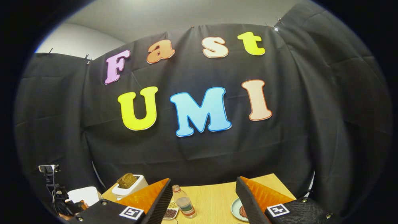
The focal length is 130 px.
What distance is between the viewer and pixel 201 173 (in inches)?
29.35

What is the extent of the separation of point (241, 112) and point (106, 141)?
40.41 inches

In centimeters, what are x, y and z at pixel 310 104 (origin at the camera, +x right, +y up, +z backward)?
(78.9, 9.8, -66.2)

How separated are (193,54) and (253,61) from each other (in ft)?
1.49

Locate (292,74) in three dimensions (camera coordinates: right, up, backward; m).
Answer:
(0.725, 0.364, -0.775)

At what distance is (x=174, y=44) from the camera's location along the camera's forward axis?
909mm

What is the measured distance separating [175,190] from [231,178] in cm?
49.5

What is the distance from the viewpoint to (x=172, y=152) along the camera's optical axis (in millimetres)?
783

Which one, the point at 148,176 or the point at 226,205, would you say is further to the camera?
the point at 148,176

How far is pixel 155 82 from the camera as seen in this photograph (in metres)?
0.85

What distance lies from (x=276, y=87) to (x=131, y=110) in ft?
3.44

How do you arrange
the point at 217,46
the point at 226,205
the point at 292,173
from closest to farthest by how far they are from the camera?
the point at 226,205 → the point at 292,173 → the point at 217,46

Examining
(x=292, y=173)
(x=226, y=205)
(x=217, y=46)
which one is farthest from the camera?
(x=217, y=46)

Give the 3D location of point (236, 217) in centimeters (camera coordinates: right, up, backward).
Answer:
(14.7, -45.7, -31.9)

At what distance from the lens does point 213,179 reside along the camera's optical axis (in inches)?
28.78

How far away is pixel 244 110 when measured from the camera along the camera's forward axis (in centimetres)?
78.4

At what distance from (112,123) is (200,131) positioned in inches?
26.46

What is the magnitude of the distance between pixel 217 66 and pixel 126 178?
0.96 metres

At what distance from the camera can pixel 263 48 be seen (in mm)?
869

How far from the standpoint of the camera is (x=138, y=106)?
833 millimetres

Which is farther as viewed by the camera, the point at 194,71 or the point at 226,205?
the point at 194,71

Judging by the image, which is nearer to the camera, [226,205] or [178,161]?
[226,205]

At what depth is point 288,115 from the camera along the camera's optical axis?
73.8cm
